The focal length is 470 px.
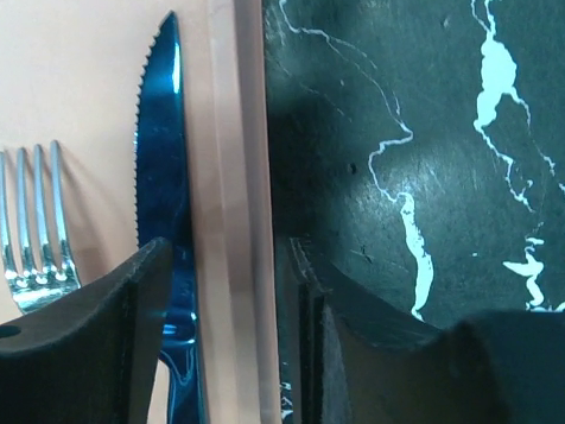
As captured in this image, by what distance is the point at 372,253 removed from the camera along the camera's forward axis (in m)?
0.18

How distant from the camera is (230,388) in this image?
184 millimetres

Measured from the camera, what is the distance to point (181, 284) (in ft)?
0.55

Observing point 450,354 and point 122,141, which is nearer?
point 450,354

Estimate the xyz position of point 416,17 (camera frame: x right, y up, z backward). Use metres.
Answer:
(0.042, 0.062, -0.148)

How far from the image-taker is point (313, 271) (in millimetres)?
112

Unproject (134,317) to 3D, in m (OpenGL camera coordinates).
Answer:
(-0.026, -0.019, -0.082)

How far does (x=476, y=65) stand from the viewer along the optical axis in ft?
0.50

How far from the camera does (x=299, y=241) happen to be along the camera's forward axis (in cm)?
16.6

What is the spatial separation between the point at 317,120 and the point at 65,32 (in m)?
0.09

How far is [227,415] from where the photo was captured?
0.616ft

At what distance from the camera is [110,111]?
15.3 cm

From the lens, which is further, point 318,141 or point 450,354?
point 318,141

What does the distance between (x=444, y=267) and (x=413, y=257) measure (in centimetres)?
1.2

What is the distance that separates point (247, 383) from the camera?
18.2 cm

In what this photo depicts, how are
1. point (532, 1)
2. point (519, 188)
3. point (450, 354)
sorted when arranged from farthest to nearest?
point (519, 188) > point (532, 1) > point (450, 354)

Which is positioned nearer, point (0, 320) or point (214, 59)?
point (214, 59)

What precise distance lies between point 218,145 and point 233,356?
8.1 centimetres

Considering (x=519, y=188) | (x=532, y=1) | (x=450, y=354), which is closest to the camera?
(x=450, y=354)

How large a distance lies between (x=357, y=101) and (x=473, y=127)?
0.04 m

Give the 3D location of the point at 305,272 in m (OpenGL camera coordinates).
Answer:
(0.005, -0.014, -0.112)

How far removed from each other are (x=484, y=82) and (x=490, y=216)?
0.156 ft

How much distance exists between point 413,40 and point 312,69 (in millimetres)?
33
